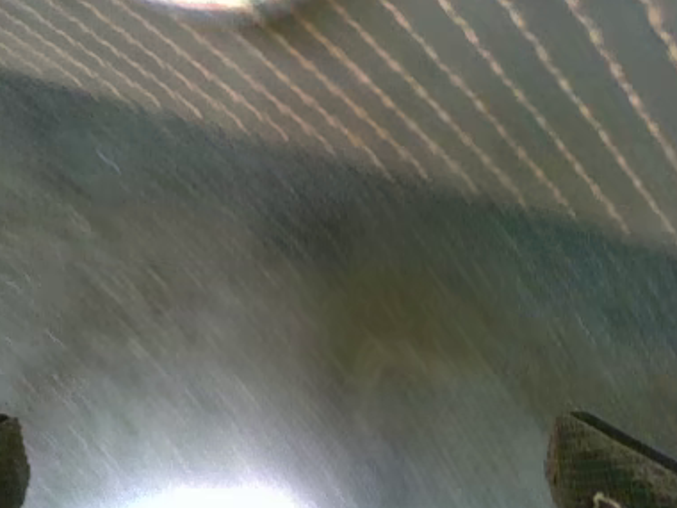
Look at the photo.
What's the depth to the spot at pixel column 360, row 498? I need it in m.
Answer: 0.277 m
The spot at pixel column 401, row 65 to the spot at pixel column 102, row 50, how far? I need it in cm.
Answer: 16.1 cm
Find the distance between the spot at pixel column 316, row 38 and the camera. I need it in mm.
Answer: 245 mm
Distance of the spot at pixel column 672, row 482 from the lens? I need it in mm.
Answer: 79 mm
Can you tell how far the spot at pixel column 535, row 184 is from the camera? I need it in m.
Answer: 0.301 m
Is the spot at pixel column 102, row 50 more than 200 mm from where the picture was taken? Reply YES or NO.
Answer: YES
